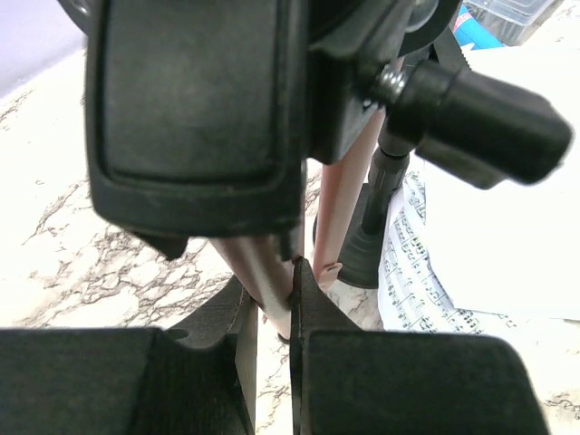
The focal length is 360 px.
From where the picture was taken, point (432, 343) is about 3.2 cm away.
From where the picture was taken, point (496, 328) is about 31.6 cm away.
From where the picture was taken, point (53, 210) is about 40.5 cm away.
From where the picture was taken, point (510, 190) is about 36.2 cm away.
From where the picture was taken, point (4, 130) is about 46.2 cm away.
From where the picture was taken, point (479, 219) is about 35.2 cm away.
